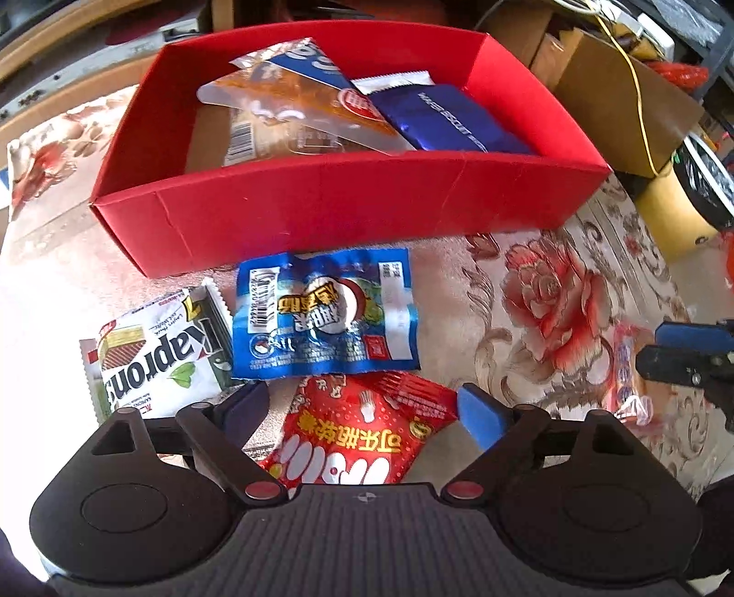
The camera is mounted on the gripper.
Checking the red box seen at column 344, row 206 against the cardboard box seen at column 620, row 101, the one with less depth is the red box.
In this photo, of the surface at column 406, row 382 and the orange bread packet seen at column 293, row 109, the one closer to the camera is the orange bread packet seen at column 293, row 109.
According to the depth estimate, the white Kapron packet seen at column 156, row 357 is 14 cm from the camera.
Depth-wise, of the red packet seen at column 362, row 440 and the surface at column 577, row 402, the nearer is the red packet seen at column 362, row 440.
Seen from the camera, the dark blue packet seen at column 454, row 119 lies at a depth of 20 cm.
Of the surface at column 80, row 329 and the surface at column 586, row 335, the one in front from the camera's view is the surface at column 80, row 329.
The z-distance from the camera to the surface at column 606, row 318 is 20 cm.
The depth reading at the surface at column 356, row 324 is 16 cm.
